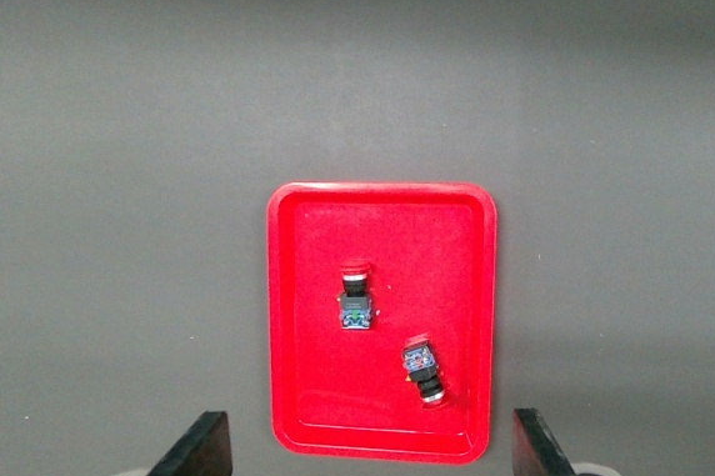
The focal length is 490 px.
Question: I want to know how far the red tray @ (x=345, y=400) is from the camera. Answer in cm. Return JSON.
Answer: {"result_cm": 61.4}

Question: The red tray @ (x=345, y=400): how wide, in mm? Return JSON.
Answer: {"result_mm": 269}

